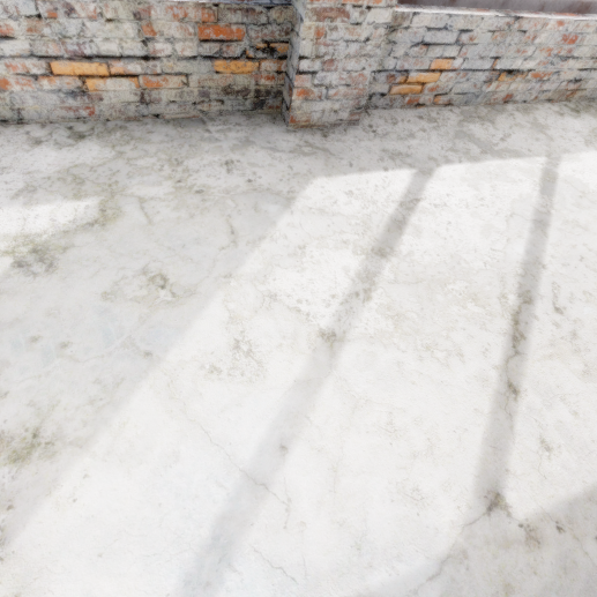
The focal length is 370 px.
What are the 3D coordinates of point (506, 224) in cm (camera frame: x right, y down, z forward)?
(146, -51, 263)

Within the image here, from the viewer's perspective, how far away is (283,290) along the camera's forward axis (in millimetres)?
2010

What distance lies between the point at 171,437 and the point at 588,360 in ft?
7.32

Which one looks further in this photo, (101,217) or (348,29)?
(348,29)

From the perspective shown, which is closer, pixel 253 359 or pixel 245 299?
pixel 253 359

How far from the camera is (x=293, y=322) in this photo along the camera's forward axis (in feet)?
6.27

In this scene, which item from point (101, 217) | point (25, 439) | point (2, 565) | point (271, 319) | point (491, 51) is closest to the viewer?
point (2, 565)

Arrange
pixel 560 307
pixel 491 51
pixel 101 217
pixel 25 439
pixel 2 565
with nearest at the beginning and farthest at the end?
1. pixel 2 565
2. pixel 25 439
3. pixel 101 217
4. pixel 560 307
5. pixel 491 51

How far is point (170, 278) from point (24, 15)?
63.3 inches

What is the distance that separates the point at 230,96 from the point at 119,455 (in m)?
2.43

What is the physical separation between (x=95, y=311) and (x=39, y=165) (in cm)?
114

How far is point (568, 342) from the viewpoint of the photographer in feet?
7.01

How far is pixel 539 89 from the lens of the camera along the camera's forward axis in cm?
361

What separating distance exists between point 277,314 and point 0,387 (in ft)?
4.06

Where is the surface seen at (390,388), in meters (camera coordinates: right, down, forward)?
(0.45, 0.44, 1.80)

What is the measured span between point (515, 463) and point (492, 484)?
0.55 feet

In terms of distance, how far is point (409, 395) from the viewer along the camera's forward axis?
1.79 metres

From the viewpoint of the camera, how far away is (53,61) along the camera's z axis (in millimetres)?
2180

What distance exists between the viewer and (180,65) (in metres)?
2.42

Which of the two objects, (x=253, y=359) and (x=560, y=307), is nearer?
(x=253, y=359)

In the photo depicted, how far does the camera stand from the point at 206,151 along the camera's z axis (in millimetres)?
2537

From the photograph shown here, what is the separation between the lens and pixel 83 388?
1.56 meters

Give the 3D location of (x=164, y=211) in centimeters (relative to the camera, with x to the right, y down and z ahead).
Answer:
(-79, -51, 218)
